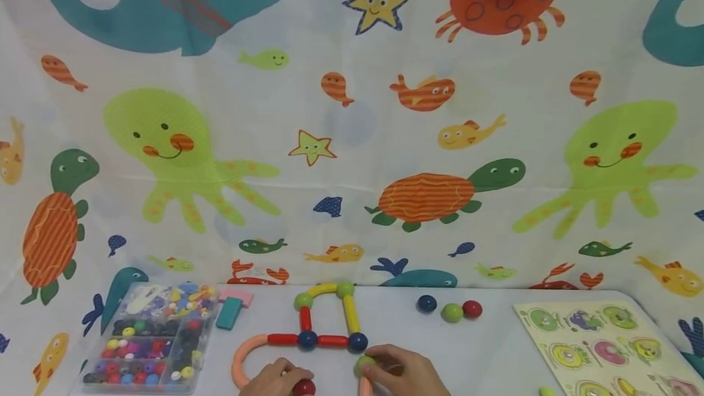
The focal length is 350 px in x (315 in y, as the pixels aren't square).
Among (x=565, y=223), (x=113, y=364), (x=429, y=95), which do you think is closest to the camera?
(x=429, y=95)

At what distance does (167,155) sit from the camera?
46.8cm

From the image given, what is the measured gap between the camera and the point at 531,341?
2.081 feet

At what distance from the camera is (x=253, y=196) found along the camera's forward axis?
533mm

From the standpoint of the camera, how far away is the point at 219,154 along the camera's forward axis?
18.79 inches

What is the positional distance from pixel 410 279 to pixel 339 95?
43.7cm

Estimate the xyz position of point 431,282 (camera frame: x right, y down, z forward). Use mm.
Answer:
(160, 189, 716)

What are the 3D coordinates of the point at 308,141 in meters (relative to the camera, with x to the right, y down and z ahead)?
(-0.059, -0.084, 0.475)

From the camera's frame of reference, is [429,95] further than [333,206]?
No

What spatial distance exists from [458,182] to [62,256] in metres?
0.582

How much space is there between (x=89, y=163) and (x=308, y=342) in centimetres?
46.0

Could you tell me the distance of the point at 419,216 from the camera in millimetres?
593

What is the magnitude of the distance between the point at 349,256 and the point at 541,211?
324 millimetres

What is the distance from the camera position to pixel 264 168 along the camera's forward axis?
499 mm

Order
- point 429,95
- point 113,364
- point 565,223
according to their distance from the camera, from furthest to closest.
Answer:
point 565,223
point 113,364
point 429,95

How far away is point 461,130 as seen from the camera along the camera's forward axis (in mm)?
489

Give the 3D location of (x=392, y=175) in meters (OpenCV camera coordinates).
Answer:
(0.058, -0.036, 0.525)

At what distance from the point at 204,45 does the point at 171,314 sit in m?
0.490

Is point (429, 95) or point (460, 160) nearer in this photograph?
point (429, 95)

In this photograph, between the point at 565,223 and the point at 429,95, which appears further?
the point at 565,223

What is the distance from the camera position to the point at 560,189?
1.880 ft

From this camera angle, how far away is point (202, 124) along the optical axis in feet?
1.455

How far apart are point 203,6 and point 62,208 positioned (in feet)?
1.162
